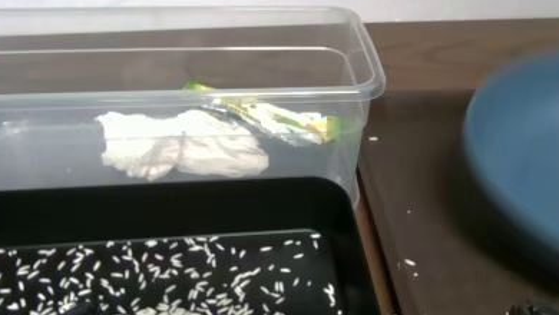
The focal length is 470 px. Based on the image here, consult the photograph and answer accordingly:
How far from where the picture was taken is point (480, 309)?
26.6 centimetres

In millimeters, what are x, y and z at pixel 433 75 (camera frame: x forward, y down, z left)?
(500, -90, -168)

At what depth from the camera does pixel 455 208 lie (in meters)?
0.335

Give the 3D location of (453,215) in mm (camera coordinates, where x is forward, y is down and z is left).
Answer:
(328, 42, -126)

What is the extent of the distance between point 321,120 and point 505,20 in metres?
0.478

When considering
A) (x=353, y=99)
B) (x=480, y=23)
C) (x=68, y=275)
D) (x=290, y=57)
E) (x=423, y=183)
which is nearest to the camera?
(x=353, y=99)

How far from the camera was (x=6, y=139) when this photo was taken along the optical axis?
28.3 centimetres

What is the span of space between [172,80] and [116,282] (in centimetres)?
18.0

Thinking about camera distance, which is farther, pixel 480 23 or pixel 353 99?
pixel 480 23

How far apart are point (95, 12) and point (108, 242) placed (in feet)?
0.587

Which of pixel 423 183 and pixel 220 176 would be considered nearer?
pixel 220 176

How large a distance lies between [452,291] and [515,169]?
0.135 meters

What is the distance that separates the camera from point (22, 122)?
274 mm

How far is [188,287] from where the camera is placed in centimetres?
28.0

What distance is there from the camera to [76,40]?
1.234ft

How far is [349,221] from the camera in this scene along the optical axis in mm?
279

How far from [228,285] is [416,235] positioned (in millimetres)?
130

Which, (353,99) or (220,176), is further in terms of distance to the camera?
(220,176)

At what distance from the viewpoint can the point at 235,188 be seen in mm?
296

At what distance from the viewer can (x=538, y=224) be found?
0.268m

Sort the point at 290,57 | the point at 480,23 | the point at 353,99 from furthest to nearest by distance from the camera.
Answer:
the point at 480,23, the point at 290,57, the point at 353,99

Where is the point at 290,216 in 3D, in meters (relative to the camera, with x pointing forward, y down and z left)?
(0.310, 0.040, -0.008)

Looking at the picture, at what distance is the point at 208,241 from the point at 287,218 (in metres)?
0.054
